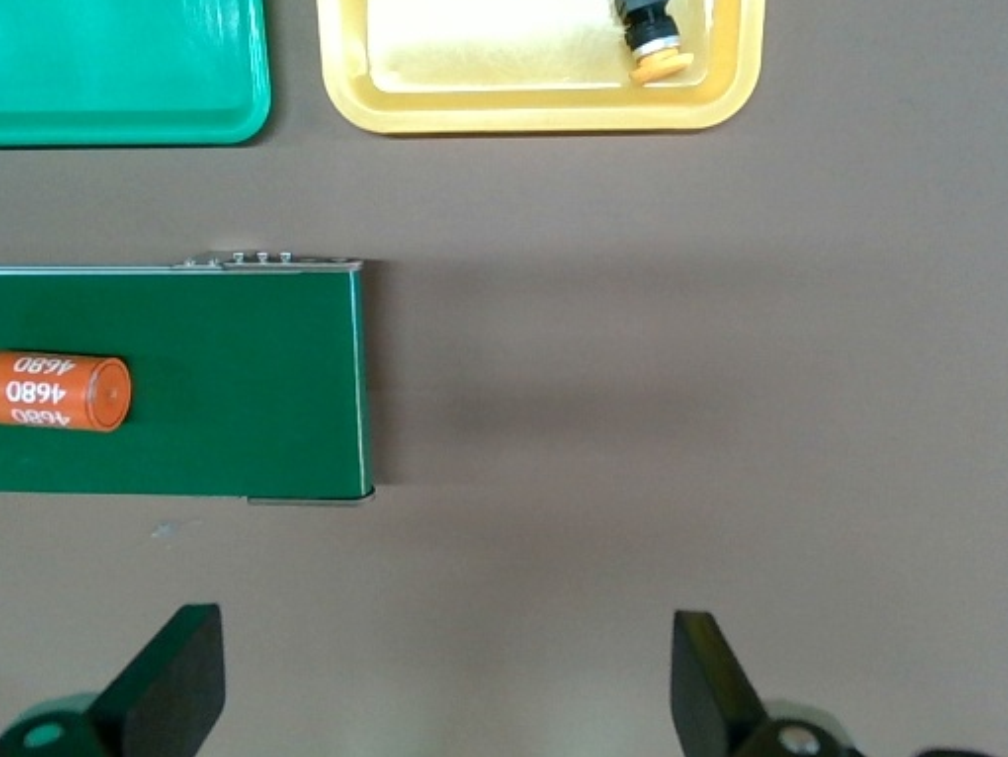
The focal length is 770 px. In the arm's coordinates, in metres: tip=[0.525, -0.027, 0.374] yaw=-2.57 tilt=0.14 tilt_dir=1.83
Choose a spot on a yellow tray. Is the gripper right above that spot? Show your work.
Yellow tray: pixel (467, 20)
Spot straight below the gripper: (507, 301)
Error right in the picture ≈ -0.023 m
Error up in the picture ≈ 0.181 m
Picture right, in the arm's axes = (cos(yaw), sin(yaw)) = (cos(-2.57), sin(-2.57)) = (-0.841, -0.541)
Picture up, in the arm's axes = (-sin(yaw), cos(yaw)) = (0.541, -0.841)
Move = error right · picture right + error up · picture up = -0.023 · (-0.841, -0.541) + 0.181 · (0.541, -0.841) = (0.117, -0.140) m
New position = tip + move = (0.525, -0.027) + (0.117, -0.140) = (0.642, -0.167) m
Distance to move = √(0.117² + (-0.140)²) = 0.182 m
Lined up (within 0.02 m)? 0.182 ≥ 0.02, so no
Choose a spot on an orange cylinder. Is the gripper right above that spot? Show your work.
Orange cylinder: pixel (22, 388)
Spot straight below the gripper: (507, 301)
Error right in the picture ≈ -0.290 m
Error up in the picture ≈ -0.033 m
Picture right, in the arm's axes = (cos(yaw), sin(yaw)) = (cos(-2.57), sin(-2.57)) = (-0.841, -0.541)
Picture up, in the arm's axes = (-sin(yaw), cos(yaw)) = (0.541, -0.841)
Move = error right · picture right + error up · picture up = -0.290 · (-0.841, -0.541) + (-0.033) · (0.541, -0.841) = (0.226, 0.185) m
New position = tip + move = (0.525, -0.027) + (0.226, 0.185) = (0.751, 0.158) m
Distance to move = √(0.226² + 0.185²) = 0.292 m
Lined up (within 0.02 m)? 0.292 ≥ 0.02, so no
